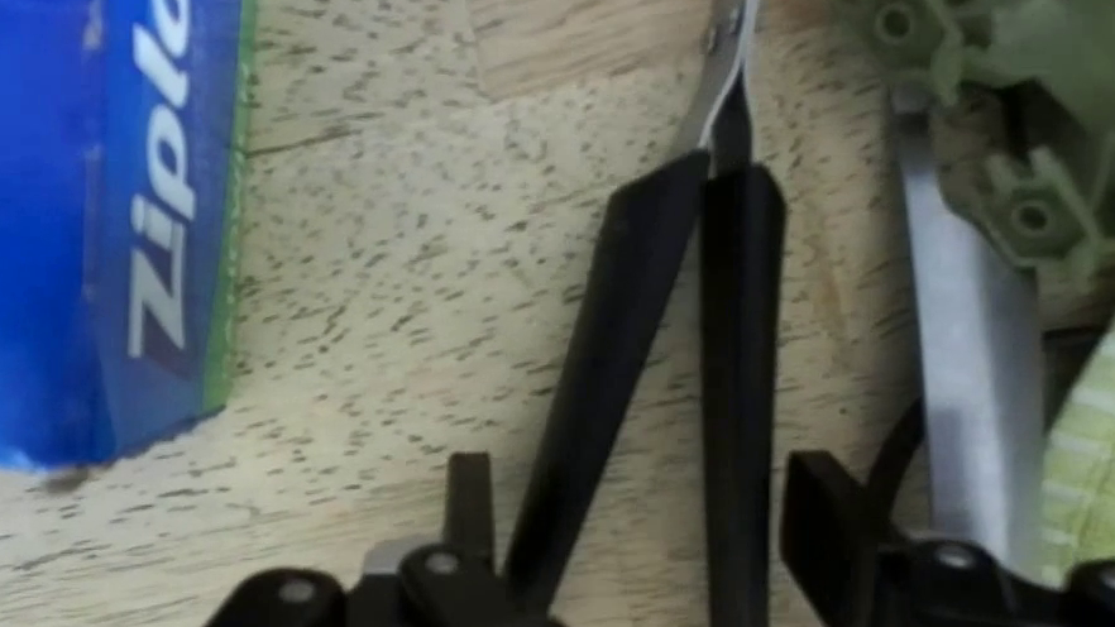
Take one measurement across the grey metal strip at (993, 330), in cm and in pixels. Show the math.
Real span ~ 2.1 cm
Endpoints: (920, 337), (1038, 326)
Span in the image = sqrt((1038 - 920)**2 + (337 - 326)**2) = 119 px
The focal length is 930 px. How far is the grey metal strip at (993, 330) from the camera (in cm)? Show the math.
Distance from the camera = focal length * real span / span in the image = 930 * 2.1 / 119 = 16.4 cm
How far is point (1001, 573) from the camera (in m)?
0.12
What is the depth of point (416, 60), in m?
0.17
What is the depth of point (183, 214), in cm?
12.3
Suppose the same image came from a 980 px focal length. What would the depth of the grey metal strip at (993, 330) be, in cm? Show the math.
Distance from the camera = focal length * real span / span in the image = 980 * 2.1 / 119 = 17.3 cm
